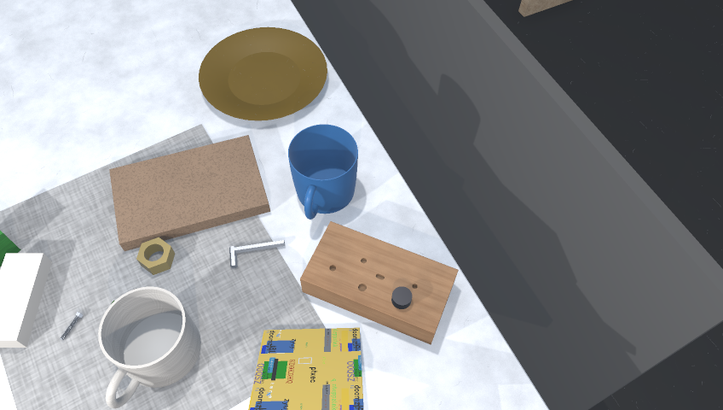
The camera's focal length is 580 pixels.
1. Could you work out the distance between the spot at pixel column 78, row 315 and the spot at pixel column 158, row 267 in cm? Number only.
11
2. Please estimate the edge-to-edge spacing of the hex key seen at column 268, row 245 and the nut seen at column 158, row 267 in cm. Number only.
7
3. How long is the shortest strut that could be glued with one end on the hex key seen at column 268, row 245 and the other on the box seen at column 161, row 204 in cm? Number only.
4
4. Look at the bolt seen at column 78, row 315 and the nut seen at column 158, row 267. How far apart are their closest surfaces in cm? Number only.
9
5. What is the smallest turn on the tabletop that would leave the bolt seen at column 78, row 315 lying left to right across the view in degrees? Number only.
67
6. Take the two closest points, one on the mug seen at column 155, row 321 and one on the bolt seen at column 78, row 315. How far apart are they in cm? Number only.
6
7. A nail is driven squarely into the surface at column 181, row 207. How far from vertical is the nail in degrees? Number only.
0
